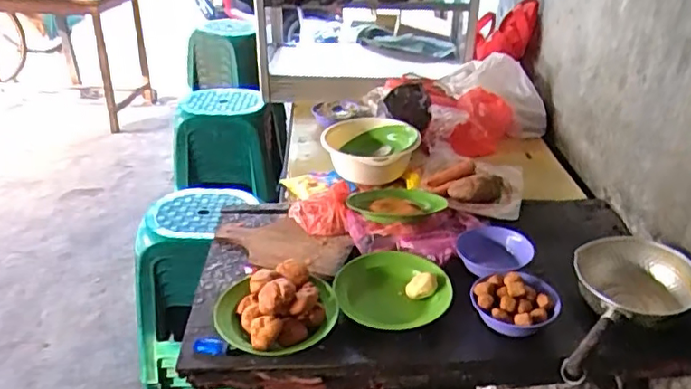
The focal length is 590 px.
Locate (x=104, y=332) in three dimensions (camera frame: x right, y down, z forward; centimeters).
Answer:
(-90.5, 51.8, 222.0)

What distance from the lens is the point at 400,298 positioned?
44.35 inches

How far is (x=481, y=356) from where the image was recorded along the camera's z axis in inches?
40.31

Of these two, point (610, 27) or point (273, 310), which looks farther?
point (610, 27)

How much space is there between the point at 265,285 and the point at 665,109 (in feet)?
2.802

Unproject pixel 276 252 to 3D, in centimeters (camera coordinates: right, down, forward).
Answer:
(-14.9, 12.6, 127.3)

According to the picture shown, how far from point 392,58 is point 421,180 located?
98.3 cm

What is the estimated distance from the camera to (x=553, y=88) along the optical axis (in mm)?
1804

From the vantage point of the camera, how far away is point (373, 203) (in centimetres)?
132.2

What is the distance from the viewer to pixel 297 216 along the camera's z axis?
52.95 inches

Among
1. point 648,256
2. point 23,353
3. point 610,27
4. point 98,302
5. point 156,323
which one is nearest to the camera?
point 648,256

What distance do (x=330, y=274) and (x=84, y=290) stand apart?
1571 millimetres

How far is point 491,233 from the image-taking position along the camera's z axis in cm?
122.4

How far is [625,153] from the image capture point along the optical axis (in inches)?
52.78

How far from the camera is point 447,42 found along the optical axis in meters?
2.203

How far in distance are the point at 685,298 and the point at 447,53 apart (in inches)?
54.74

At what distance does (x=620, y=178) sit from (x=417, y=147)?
486mm

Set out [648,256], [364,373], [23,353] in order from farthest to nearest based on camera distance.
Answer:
[23,353], [648,256], [364,373]

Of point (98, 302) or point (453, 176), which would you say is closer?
point (453, 176)

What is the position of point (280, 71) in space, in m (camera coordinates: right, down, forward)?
(-0.259, -0.491, 2.371)

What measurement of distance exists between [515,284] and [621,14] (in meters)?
0.710

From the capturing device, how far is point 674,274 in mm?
1080

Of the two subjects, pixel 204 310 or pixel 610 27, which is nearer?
pixel 204 310
